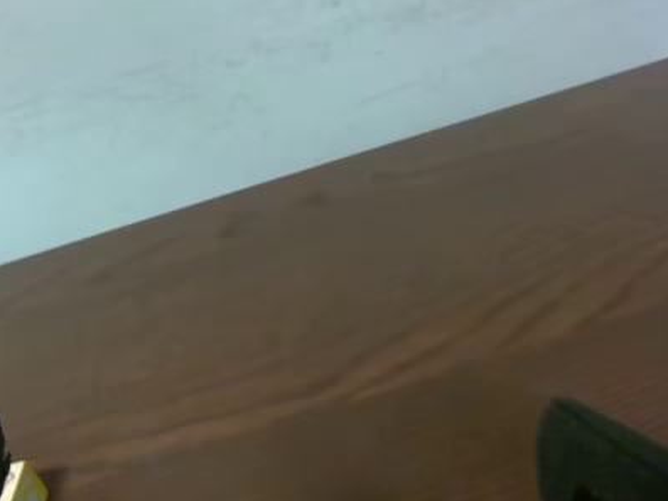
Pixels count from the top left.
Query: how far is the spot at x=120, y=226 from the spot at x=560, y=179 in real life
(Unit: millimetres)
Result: Approximately 451 millimetres.
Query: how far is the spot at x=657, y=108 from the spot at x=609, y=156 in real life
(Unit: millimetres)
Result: Approximately 108 millimetres.
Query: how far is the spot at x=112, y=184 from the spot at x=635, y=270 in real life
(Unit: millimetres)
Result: Approximately 509 millimetres.
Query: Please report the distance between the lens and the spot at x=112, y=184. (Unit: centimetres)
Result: 60.4 centimetres or so.
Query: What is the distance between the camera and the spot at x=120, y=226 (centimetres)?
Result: The camera is 60.2 centimetres from the spot at x=120, y=226.
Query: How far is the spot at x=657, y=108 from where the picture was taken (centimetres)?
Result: About 57.3 centimetres from the camera.
